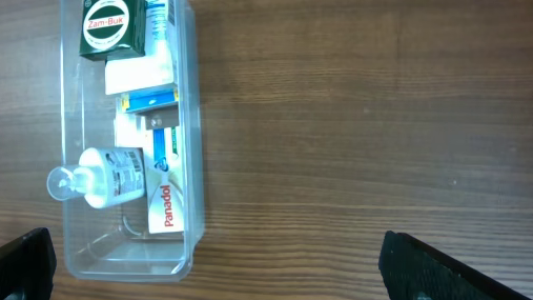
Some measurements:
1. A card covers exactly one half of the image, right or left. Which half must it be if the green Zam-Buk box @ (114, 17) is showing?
right
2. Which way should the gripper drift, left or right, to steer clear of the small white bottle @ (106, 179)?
right
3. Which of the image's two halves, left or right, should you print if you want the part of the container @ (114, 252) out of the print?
right
